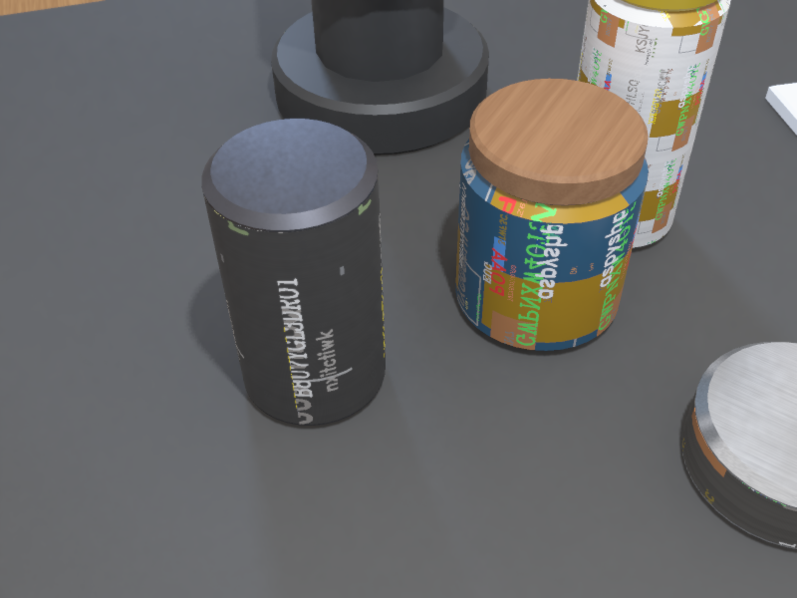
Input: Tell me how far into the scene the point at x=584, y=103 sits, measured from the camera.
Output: 0.40 metres
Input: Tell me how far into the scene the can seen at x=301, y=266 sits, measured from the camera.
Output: 0.33 metres
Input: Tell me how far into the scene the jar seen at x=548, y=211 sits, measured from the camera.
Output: 0.37 metres
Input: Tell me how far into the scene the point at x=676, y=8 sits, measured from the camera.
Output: 0.38 metres
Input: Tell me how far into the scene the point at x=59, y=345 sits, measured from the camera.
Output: 0.44 metres
